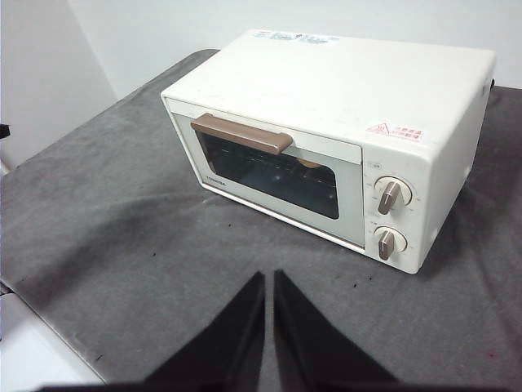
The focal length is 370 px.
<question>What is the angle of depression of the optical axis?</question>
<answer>43 degrees.</answer>
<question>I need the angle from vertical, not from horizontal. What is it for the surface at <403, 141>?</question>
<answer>87 degrees.</answer>
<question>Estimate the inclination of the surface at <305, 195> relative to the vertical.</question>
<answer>1 degree.</answer>
